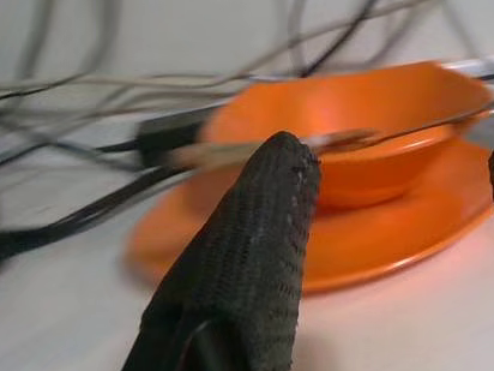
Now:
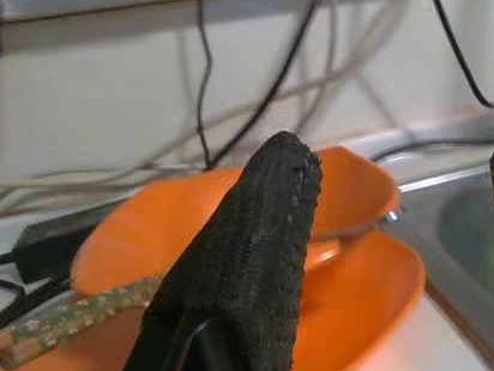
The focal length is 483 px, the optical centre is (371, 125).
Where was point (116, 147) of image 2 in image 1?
[217, 55]
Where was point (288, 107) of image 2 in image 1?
[378, 26]
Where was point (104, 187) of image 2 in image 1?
[205, 92]
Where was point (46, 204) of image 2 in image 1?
[156, 103]
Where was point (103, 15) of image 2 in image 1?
out of view
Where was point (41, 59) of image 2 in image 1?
out of view
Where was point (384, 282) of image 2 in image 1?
[472, 185]
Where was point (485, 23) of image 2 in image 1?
out of view
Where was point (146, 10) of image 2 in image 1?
out of view
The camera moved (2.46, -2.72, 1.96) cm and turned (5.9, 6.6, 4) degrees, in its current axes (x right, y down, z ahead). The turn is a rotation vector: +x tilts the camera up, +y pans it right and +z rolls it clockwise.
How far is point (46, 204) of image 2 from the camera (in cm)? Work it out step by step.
Match in image 1: (156, 103)
Lens distortion: too large to triangulate
Depth by eye ≈ 42.0 cm
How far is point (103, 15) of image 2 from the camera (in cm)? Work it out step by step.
Match in image 1: out of view, so can't triangulate
Depth by eye ≈ 41.6 cm
